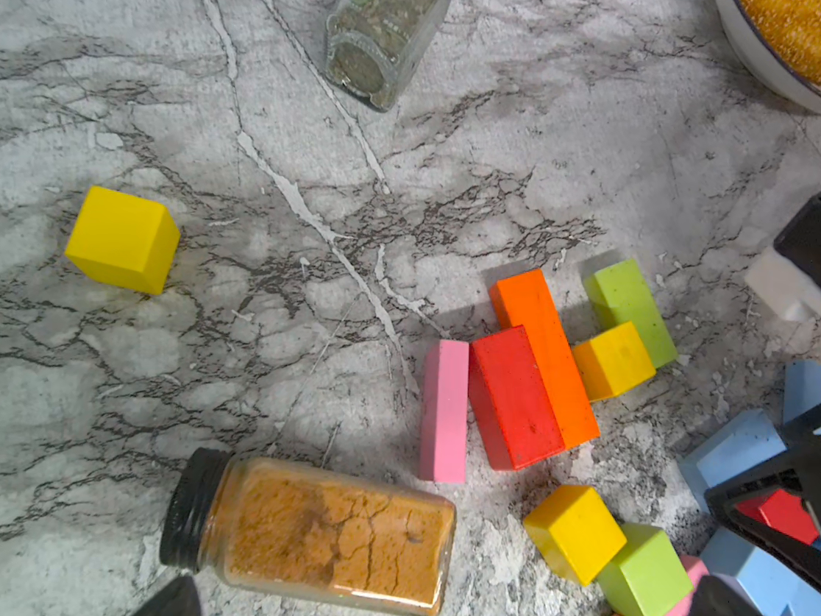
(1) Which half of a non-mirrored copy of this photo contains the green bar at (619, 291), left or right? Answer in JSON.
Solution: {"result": "right"}
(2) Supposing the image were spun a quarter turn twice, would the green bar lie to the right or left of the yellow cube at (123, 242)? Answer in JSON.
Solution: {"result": "left"}
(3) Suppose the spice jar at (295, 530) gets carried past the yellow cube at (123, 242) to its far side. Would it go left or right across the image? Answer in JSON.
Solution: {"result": "left"}
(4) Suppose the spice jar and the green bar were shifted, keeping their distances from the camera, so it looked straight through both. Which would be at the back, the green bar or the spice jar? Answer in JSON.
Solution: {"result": "the green bar"}
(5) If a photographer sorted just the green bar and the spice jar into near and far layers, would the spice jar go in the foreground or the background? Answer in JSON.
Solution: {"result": "the foreground"}
